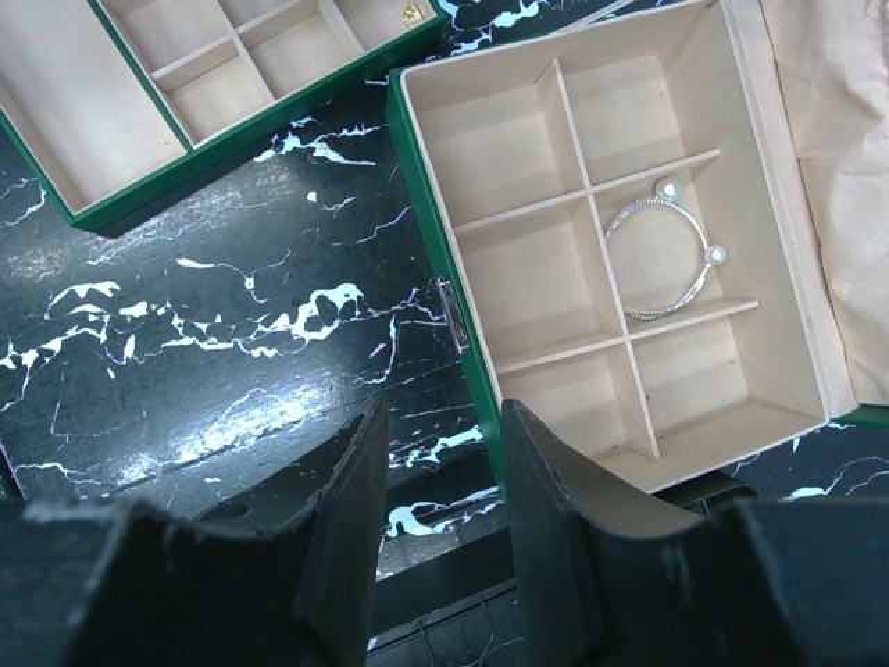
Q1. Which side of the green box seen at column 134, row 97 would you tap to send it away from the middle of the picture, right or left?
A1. right

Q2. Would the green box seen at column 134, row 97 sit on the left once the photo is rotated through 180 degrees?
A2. no

